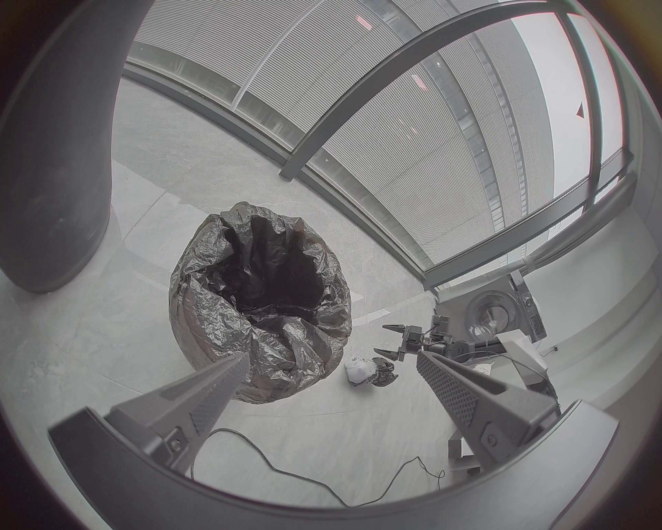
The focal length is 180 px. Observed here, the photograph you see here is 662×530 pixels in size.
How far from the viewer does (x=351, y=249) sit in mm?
872

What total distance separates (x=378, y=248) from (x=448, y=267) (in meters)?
0.730

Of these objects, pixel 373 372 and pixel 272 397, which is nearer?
pixel 272 397

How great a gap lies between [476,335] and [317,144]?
1795mm

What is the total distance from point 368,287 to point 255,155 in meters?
0.790

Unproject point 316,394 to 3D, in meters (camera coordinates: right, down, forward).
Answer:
(-0.043, 0.337, 0.404)

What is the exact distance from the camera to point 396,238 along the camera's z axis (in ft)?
3.967

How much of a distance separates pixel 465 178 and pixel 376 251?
68.0 centimetres

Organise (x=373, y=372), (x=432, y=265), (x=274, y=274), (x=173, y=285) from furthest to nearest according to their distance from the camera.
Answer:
(x=432, y=265) → (x=373, y=372) → (x=274, y=274) → (x=173, y=285)

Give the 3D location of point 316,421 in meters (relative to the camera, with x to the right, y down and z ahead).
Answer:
(-0.041, 0.386, 0.357)

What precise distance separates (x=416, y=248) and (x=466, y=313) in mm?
763

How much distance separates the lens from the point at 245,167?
597 mm

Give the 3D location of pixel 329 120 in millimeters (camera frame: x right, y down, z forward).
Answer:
(-15, -538, 550)

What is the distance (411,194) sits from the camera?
928mm

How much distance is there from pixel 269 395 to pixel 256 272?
0.561ft

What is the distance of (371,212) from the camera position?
1.042m

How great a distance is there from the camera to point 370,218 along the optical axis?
1.065 metres

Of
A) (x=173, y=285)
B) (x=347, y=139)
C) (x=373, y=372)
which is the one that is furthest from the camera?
(x=347, y=139)

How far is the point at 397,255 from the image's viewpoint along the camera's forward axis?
124.6 centimetres

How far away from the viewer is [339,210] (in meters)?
0.970

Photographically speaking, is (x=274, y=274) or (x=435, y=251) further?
(x=435, y=251)

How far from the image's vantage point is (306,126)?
0.659 meters

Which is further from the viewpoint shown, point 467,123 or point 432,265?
point 432,265
